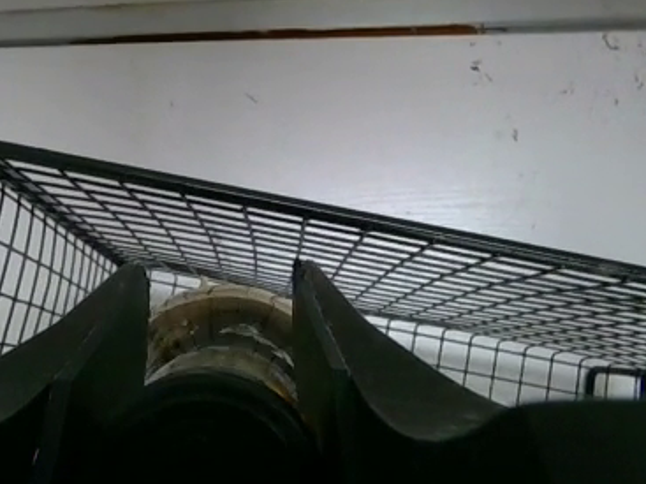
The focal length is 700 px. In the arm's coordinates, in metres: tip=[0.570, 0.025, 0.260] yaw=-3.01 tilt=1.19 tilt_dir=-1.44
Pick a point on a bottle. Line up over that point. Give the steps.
Bottle: at (217, 465)
Going straight down, the gripper lands at: (247, 359)
Error right in the picture ≈ 0.003 m
Error up in the picture ≈ -0.034 m
Picture right, in the arm's axes = (cos(yaw), sin(yaw)) = (cos(-3.01), sin(-3.01)) = (-0.991, -0.131)
Picture up, in the arm's axes = (-sin(yaw), cos(yaw)) = (0.131, -0.991)
Move = error right × picture right + error up × picture up = 0.003 × (-0.991, -0.131) + (-0.034) × (0.131, -0.991) = (-0.007, 0.033) m
New position = tip + move = (0.570, 0.025) + (-0.007, 0.033) = (0.563, 0.058) m
Length of the move = √((-0.007)² + 0.033²) = 0.034 m
Lined up before moving (within 0.02 m)? 0.034 ≥ 0.02, so no
